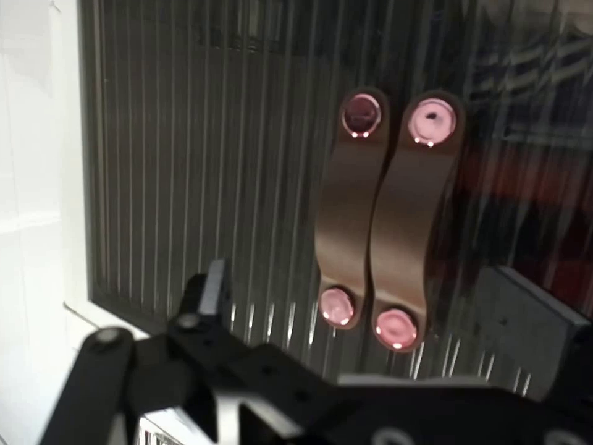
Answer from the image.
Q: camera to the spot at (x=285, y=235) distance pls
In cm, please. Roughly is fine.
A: 21cm.
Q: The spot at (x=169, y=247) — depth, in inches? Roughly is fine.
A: 10in.
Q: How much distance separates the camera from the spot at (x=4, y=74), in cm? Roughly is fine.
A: 110cm.
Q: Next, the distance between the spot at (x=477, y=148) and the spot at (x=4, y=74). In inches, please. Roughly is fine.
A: 50in.
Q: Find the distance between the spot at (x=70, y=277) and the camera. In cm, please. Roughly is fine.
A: 31cm.
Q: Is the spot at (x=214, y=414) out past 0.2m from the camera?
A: No.
